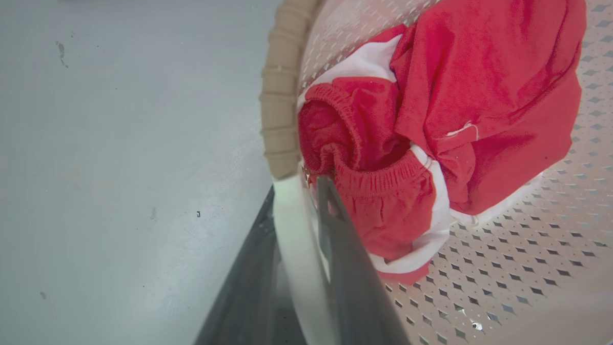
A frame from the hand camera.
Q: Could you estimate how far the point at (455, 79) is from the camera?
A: 0.187 meters
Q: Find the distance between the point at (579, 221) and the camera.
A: 0.201 meters
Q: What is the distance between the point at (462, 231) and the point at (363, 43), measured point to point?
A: 0.199 meters
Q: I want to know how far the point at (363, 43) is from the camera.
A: 0.190 meters
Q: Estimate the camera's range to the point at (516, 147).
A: 0.203 meters
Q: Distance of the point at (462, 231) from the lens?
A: 0.243 meters
